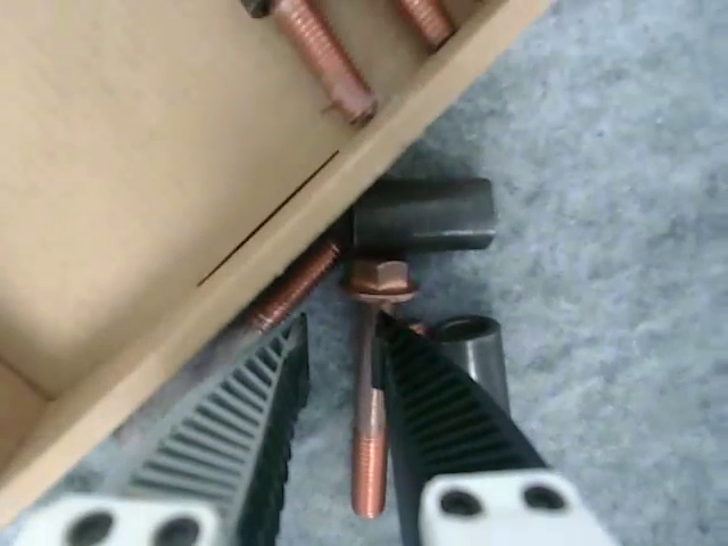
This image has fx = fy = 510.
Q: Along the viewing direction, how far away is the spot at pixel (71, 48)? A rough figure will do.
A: 13 cm
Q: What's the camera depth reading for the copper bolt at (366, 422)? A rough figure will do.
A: 14 cm
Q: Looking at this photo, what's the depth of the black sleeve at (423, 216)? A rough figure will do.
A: 12 cm
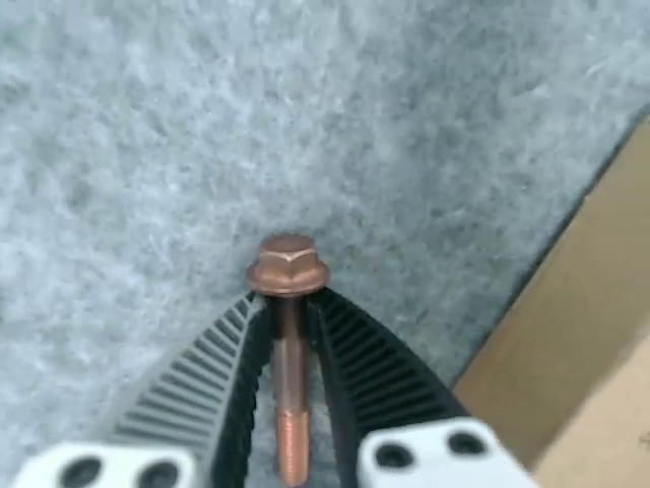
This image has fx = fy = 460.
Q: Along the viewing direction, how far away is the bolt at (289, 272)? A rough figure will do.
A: 11 cm
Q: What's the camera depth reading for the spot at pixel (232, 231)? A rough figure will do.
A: 12 cm
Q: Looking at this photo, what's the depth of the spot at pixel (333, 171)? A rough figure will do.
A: 12 cm
